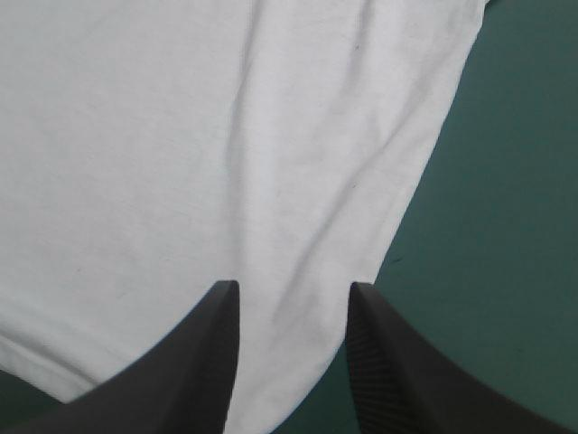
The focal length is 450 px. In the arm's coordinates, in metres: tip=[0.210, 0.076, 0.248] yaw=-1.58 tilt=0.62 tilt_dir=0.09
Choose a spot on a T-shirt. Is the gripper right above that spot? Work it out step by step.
T-shirt: at (181, 136)
Going straight down, the gripper lands at: (306, 312)
Offset right in the image ~ -0.090 m
Offset up in the image ~ 0.120 m
Image right, in the arm's axes = (cos(yaw), sin(yaw)) = (cos(-1.58), sin(-1.58)) = (-0.009, -1.000)
Image up, in the arm's axes = (-sin(yaw), cos(yaw)) = (1.000, -0.009)
Move = offset right * image right + offset up * image up = -0.090 * (-0.009, -1.000) + 0.120 * (1.000, -0.009) = (0.121, 0.089) m
New position = tip + move = (0.210, 0.076) + (0.121, 0.089) = (0.331, 0.165) m
Distance to move = sqrt(0.121**2 + 0.089**2) = 0.150 m
Lined up (within 0.02 m)? 0.150 >= 0.02, so no
